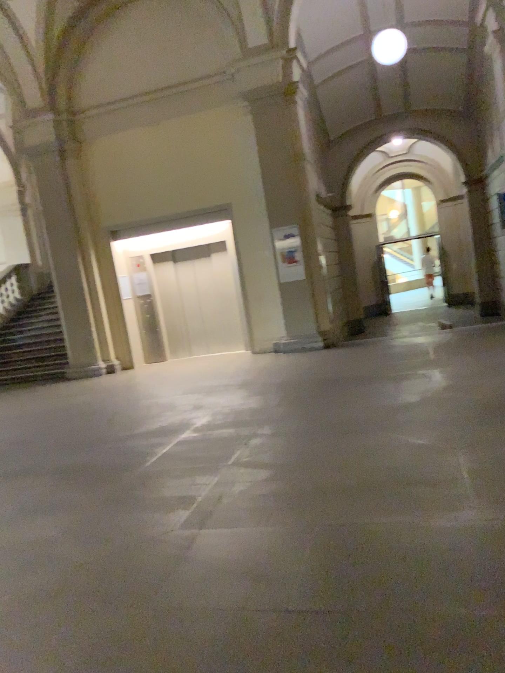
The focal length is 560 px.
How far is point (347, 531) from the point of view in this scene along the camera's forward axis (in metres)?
2.75

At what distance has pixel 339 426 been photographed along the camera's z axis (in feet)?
15.1

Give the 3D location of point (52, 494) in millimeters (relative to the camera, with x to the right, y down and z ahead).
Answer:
(-1435, 1142, 3982)

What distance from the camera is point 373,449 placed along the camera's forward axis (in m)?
3.90

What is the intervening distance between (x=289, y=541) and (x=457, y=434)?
5.71 ft

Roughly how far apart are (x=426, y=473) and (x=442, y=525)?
0.68 meters

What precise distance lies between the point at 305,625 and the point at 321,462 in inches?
68.9

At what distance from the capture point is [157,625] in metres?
2.23

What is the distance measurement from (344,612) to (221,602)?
52 centimetres

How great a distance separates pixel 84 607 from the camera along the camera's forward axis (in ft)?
8.03

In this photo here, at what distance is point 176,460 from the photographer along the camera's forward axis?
437 cm

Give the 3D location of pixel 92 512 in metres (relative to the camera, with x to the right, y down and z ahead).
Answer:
(-1.02, 1.13, 3.53)

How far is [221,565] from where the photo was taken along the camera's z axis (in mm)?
2619

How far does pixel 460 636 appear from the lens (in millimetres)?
1910

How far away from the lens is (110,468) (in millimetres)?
4398

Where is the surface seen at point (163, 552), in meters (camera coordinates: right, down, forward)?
(-0.46, 1.11, 2.85)
